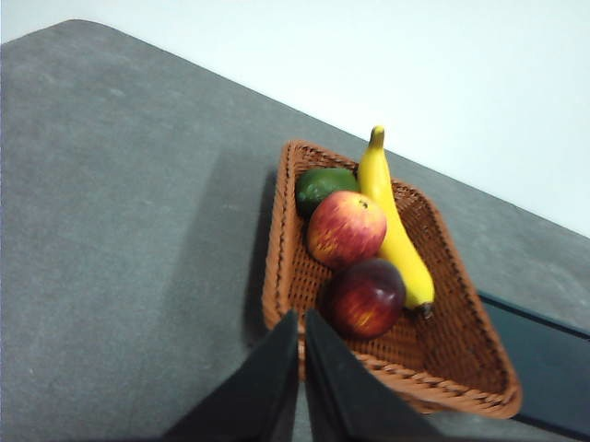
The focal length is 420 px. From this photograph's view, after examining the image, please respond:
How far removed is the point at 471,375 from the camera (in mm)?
321

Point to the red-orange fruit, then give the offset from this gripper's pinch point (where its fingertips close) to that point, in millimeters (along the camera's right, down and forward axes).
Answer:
[345,227], offset (36, -24, 238)

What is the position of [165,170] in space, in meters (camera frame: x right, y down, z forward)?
(-0.138, -0.051, 0.423)

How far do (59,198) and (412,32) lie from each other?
0.567 metres

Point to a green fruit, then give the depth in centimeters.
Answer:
(324,186), 42.0 centimeters

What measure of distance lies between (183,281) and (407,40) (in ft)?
1.803

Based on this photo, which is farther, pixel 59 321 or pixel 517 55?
pixel 517 55

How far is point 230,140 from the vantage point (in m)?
0.537

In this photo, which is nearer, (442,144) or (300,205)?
(300,205)

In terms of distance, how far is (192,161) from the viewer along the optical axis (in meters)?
0.459

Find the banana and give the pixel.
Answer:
(393, 226)

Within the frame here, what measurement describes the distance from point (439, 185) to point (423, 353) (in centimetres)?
45.5

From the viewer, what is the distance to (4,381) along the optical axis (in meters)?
0.218

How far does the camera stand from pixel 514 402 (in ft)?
0.940

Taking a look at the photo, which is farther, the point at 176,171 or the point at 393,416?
the point at 176,171

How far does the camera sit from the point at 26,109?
401 mm

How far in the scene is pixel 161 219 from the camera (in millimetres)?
365

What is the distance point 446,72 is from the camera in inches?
27.67

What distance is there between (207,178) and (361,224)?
0.181 m

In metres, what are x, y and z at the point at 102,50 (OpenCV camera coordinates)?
(-0.276, -0.238, 0.583)
